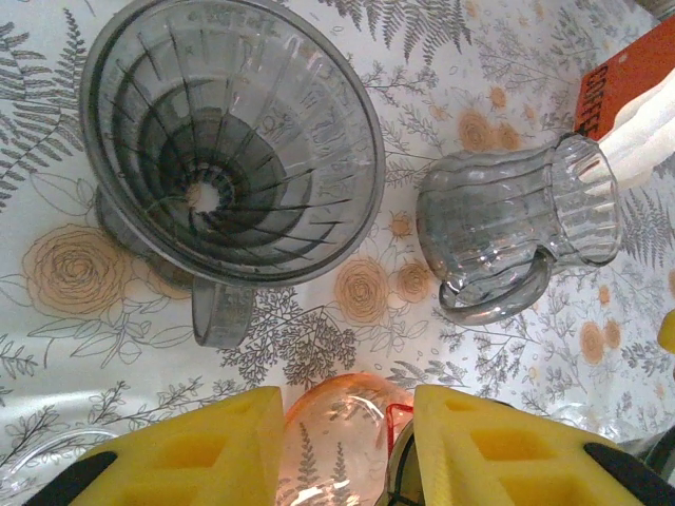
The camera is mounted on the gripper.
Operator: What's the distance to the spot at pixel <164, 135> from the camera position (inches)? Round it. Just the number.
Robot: 6
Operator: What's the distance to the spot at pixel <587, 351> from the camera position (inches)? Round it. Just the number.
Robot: 15
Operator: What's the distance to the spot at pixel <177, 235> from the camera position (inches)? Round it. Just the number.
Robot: 5
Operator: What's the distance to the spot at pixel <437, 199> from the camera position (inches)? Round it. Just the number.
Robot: 10
